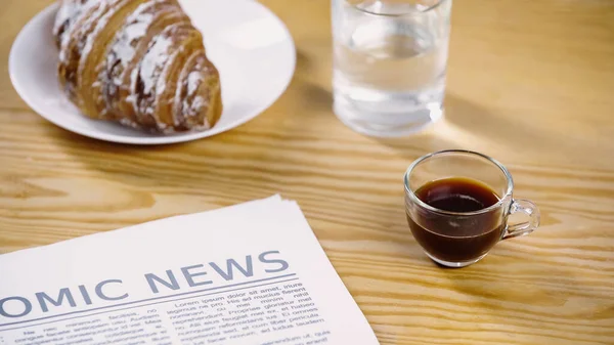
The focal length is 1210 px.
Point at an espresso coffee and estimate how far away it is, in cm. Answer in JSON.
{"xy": [456, 224], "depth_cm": 68.1}
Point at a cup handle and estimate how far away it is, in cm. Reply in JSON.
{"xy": [526, 224], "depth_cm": 71.0}
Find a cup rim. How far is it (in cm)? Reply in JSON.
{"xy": [452, 212], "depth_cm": 68.5}
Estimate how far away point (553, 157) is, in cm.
80.0
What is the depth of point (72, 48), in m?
0.802
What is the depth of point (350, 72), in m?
0.814
